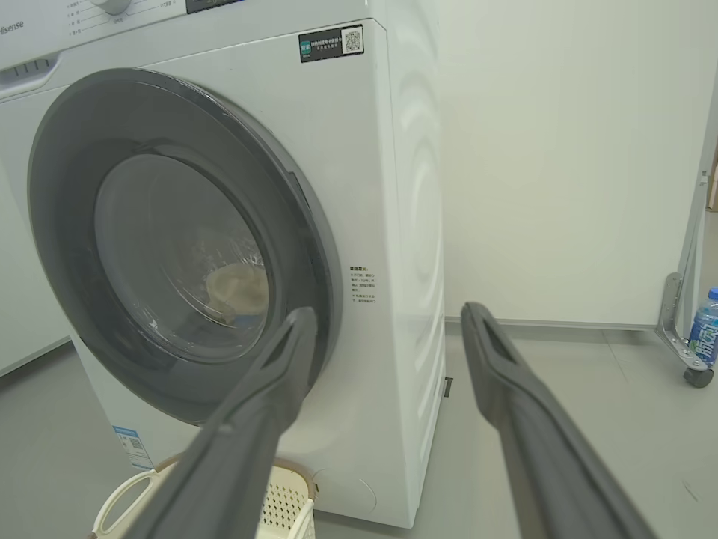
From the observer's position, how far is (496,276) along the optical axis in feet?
3.355

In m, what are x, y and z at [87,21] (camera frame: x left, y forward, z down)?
(0.310, 0.428, -0.284)

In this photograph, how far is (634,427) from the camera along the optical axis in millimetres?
719

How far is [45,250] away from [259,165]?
1.231 ft

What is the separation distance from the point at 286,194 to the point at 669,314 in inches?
42.07

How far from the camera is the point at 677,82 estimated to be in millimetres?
753

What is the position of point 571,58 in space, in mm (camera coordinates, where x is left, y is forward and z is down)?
(-488, 799, -488)

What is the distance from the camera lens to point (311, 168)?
40.1cm

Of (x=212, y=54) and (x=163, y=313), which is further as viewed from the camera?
(x=163, y=313)

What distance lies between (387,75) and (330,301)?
24.5 cm

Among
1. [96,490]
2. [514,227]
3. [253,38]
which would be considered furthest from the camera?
[514,227]

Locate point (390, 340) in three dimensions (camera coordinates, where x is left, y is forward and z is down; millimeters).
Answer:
(-37, 443, 87)

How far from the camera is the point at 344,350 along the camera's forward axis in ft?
1.548

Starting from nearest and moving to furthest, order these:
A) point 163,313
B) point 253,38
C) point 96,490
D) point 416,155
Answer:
1. point 253,38
2. point 416,155
3. point 163,313
4. point 96,490

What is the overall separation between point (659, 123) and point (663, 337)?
550 millimetres

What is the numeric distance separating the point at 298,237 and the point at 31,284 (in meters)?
1.257

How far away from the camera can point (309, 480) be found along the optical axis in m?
0.542

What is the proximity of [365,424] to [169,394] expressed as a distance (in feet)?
0.989

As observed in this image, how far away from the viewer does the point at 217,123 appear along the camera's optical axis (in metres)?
0.386

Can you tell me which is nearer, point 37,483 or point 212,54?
point 212,54

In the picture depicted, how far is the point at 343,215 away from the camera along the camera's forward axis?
1.337 ft

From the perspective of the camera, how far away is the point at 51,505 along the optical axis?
72.9 centimetres

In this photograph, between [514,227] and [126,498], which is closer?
[126,498]
